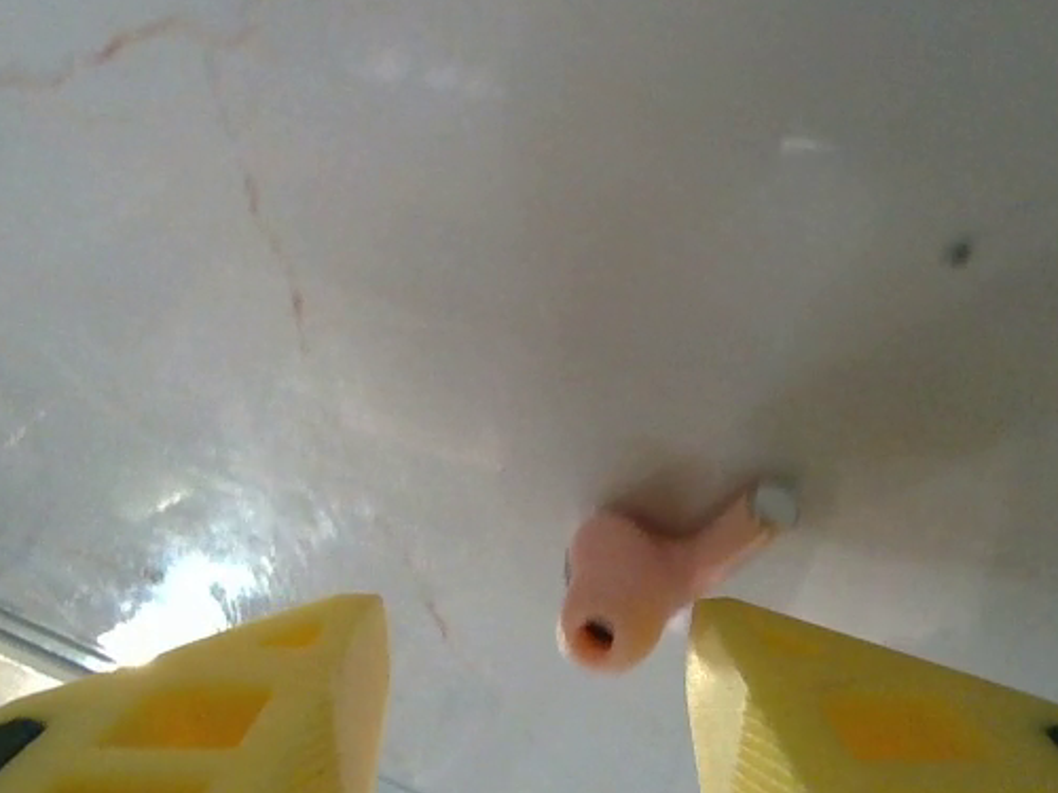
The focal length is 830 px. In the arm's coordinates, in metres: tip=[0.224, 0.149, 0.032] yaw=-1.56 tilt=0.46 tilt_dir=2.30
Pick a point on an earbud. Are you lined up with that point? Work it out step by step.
Earbud: pixel (642, 574)
Where the gripper would land: (569, 557)
Offset right in the picture ≈ 0.009 m
Offset up in the picture ≈ 0.000 m
Picture right, in the arm's axes = (cos(yaw), sin(yaw)) = (cos(-1.56), sin(-1.56)) = (0.011, -1.000)
Picture up, in the arm's axes = (-sin(yaw), cos(yaw)) = (1.000, 0.011)
Move = offset right × picture right + offset up × picture up = 0.009 × (0.011, -1.000) + 0.000 × (1.000, 0.011) = (0.000, -0.009) m
Target = tip + move = (0.224, 0.149) + (0.000, -0.009) = (0.224, 0.140) m
Distance to move = √(0.000² + (-0.009)²) = 0.009 m
Lined up (within 0.02 m)? 0.009 < 0.02, so yes
